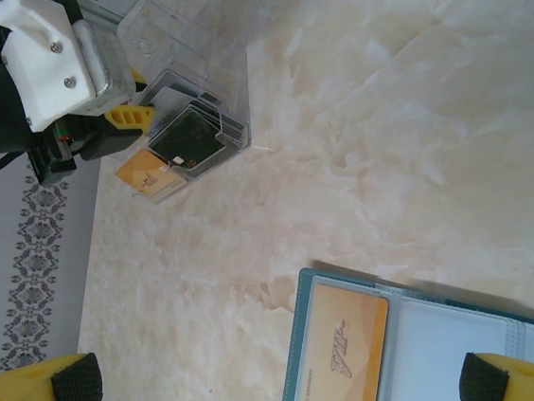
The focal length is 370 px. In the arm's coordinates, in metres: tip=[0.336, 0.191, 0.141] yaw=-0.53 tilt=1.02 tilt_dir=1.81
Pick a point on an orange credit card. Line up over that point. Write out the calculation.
Orange credit card: pixel (346, 365)
Spot straight below the gripper: (477, 341)
Error right in the image: about -0.078 m
Error up in the image: about -0.018 m
Image right, in the arm's axes = (cos(yaw), sin(yaw)) = (cos(-0.53), sin(-0.53)) = (0.863, -0.506)
Image up, in the arm's axes = (-sin(yaw), cos(yaw)) = (0.506, 0.863)
Move = error right * image right + error up * image up = -0.078 * (0.863, -0.506) + (-0.018) * (0.506, 0.863) = (-0.076, 0.024) m
Target = tip + move = (0.336, 0.191) + (-0.076, 0.024) = (0.260, 0.215) m
Length of the move = sqrt((-0.076)^2 + 0.024^2) = 0.080 m
Lined up before the move (within 0.02 m)? 0.080 >= 0.02, so no
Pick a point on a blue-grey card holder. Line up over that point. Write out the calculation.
Blue-grey card holder: pixel (296, 351)
Spot straight below the gripper: (477, 341)
Error right in the image: about -0.119 m
Error up in the image: about -0.012 m
Image right, in the arm's axes = (cos(yaw), sin(yaw)) = (cos(-0.53), sin(-0.53)) = (0.863, -0.506)
Image up, in the arm's axes = (-sin(yaw), cos(yaw)) = (0.506, 0.863)
Move = error right * image right + error up * image up = -0.119 * (0.863, -0.506) + (-0.012) * (0.506, 0.863) = (-0.109, 0.050) m
Target = tip + move = (0.336, 0.191) + (-0.109, 0.050) = (0.227, 0.241) m
Length of the move = sqrt((-0.109)^2 + 0.050^2) = 0.120 m
Lined up before the move (within 0.02 m)? 0.120 >= 0.02, so no
